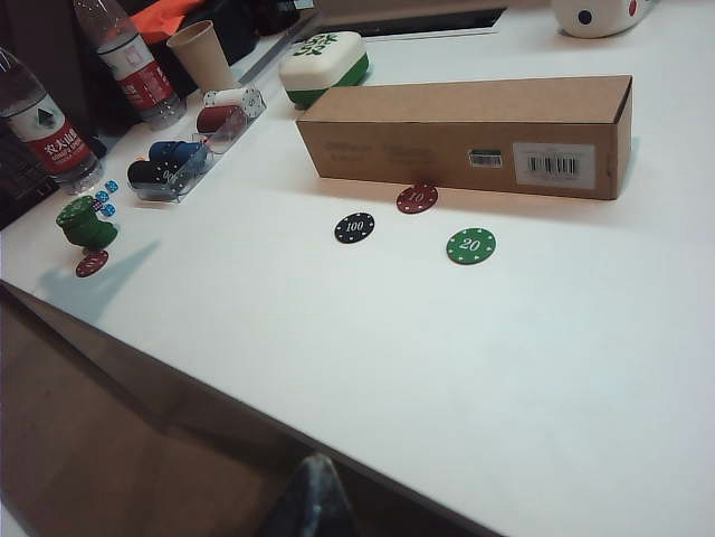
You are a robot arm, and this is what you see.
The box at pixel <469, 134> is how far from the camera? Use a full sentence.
From the look of it, the box at pixel <469, 134> is 16.1 in from the camera.
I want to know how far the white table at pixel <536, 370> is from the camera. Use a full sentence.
The distance between the camera and the white table at pixel <536, 370> comes out to 12.3 in.
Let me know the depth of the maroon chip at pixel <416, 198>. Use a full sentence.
The camera is separated from the maroon chip at pixel <416, 198> by 18.2 in.
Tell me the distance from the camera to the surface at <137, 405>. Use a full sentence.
From the look of it, the surface at <137, 405> is 52.7 in from the camera.
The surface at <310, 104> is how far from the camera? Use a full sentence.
The distance between the lens and the surface at <310, 104> is 25.7 in.
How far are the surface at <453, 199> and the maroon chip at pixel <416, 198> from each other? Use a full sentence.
Going straight from the surface at <453, 199> to the maroon chip at pixel <416, 198> covers 1.3 in.
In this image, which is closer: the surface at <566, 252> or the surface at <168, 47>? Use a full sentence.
The nearer to the camera, of the surface at <566, 252> and the surface at <168, 47>, is the surface at <566, 252>.
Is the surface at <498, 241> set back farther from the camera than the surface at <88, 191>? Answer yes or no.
No.
